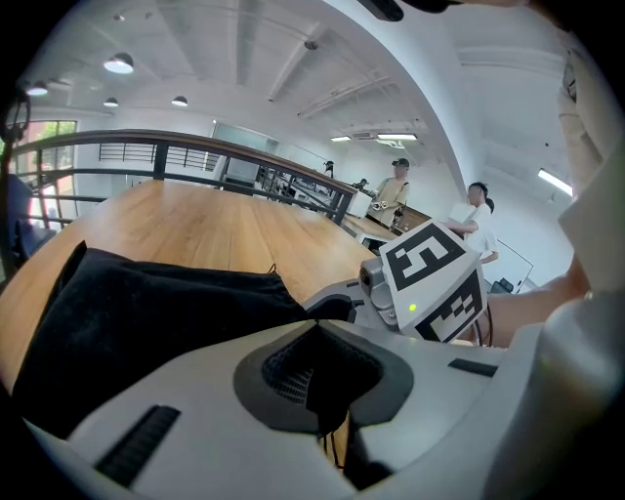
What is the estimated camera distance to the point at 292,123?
4572 millimetres

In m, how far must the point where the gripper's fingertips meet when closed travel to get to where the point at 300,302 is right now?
0.136

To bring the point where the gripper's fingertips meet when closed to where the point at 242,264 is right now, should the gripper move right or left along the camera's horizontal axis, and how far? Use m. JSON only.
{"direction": "left", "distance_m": 0.142}

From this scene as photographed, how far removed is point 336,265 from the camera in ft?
1.312

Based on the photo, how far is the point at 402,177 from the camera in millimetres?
1726

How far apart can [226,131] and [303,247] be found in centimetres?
637.6

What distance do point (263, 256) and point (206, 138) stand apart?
764 millimetres

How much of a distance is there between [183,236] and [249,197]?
1.563 ft

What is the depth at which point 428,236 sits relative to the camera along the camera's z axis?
10.4 cm

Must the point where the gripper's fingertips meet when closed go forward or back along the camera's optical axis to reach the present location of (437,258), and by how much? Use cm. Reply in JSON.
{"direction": "back", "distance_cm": 2.7}

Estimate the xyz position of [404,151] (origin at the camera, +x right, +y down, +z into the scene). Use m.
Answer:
(2.547, -2.644, 3.286)

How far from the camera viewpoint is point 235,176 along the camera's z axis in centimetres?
519.1

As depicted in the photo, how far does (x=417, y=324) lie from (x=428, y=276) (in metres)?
0.031

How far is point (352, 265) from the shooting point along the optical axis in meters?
0.434

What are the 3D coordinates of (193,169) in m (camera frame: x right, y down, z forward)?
(-4.290, -2.788, 4.075)

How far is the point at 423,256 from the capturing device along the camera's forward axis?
9.4cm

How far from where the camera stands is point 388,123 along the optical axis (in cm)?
299.1

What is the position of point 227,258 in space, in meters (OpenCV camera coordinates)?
(-0.165, 0.022, 0.258)

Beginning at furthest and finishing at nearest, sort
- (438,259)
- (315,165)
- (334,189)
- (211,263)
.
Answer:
(315,165) → (334,189) → (211,263) → (438,259)

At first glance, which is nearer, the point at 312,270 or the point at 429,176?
the point at 312,270

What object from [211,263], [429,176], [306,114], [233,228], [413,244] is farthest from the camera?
[306,114]

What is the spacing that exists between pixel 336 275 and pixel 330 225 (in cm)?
46.9

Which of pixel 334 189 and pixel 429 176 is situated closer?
pixel 334 189

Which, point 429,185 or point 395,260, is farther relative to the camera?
point 429,185

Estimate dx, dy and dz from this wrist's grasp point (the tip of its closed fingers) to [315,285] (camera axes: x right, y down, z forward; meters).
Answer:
(-0.002, 0.025, 0.180)

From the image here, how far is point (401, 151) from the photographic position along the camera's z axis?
12.338 feet

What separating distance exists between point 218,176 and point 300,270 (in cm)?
509.3
